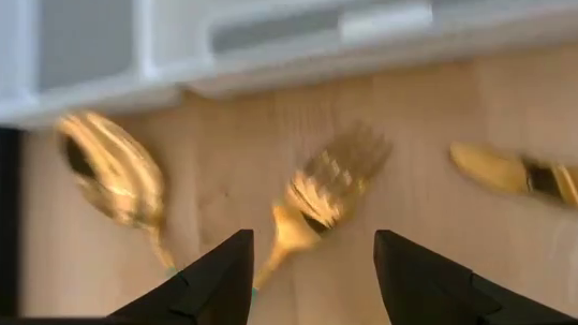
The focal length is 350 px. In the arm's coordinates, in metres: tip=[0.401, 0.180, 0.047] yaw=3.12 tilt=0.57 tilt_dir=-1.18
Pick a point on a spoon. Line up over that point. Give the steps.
Spoon: pixel (112, 179)
Going straight down, the gripper lands at: (340, 243)
Gap right in the picture ≈ -0.109 m
Gap up in the picture ≈ 0.031 m
Picture right, in the arm's axes = (cos(yaw), sin(yaw)) = (cos(3.12), sin(3.12)) = (-1.000, 0.022)
Picture up, in the arm's axes = (-sin(yaw), cos(yaw)) = (-0.022, -1.000)
Move = gap right × picture right + gap up × picture up = -0.109 × (-1.000, 0.022) + 0.031 × (-0.022, -1.000) = (0.108, -0.033) m
New position = tip + move = (0.401, 0.180) + (0.108, -0.033) = (0.509, 0.147) m
Distance to move = √(0.108² + (-0.033)²) = 0.113 m
Lined up already (within 0.02 m)? 0.113 ≥ 0.02, so no
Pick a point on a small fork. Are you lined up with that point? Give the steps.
Small fork: pixel (321, 193)
Going straight down, the gripper lands at: (340, 243)
Gap right in the picture ≈ -0.005 m
Gap up in the picture ≈ 0.021 m
Picture right, in the arm's axes = (cos(yaw), sin(yaw)) = (cos(3.12), sin(3.12)) = (-1.000, 0.022)
Picture up, in the arm's axes = (-sin(yaw), cos(yaw)) = (-0.022, -1.000)
Move = gap right × picture right + gap up × picture up = -0.005 × (-1.000, 0.022) + 0.021 × (-0.022, -1.000) = (0.005, -0.021) m
New position = tip + move = (0.401, 0.180) + (0.005, -0.021) = (0.406, 0.159) m
Distance to move = √(0.005² + (-0.021)²) = 0.022 m
Lined up (within 0.02 m)? 0.022 ≥ 0.02, so no
